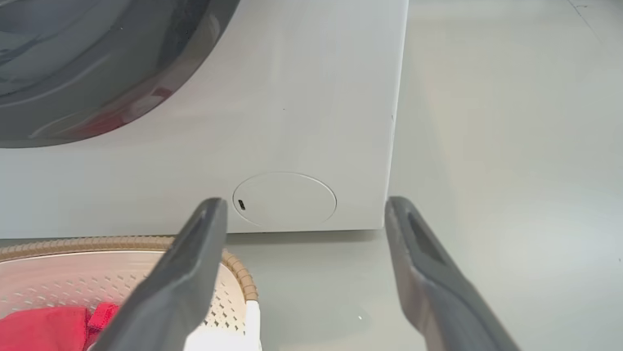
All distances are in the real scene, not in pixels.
* **point (433, 317) ↔ point (56, 53) distance:** 30.1cm
* **how much farther point (589, 182) is than point (433, 317):** 44.9cm
* **true distance point (172, 191) to point (589, 182):** 51.8cm
* **which nearer point (172, 191) or point (28, 102):** point (28, 102)
